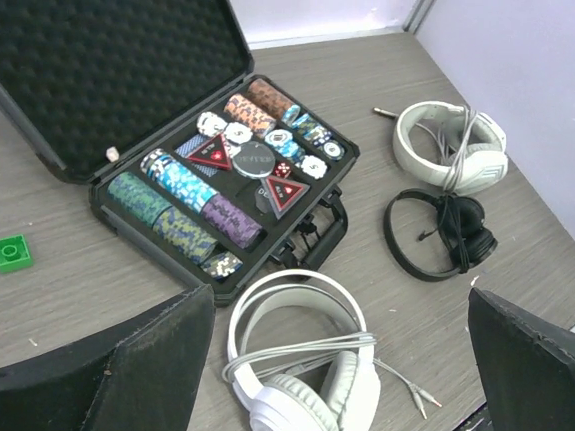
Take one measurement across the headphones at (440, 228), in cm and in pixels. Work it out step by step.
Real size ≈ 16.5 cm
Edge pixels: (391, 250), (483, 210)
Size in pixels = √((483 − 391)² + (250 − 210)²) = 100 px
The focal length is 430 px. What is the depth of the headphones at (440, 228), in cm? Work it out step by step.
Distance from the camera = focal length × real size / size in pixels = 430 × 16.5 / 100 = 71.0 cm
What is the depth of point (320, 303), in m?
0.57
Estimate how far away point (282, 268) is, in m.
0.59
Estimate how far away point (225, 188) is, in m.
0.56
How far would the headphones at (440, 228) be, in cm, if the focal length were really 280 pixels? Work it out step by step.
Distance from the camera = focal length × real size / size in pixels = 280 × 16.5 / 100 = 46.2 cm
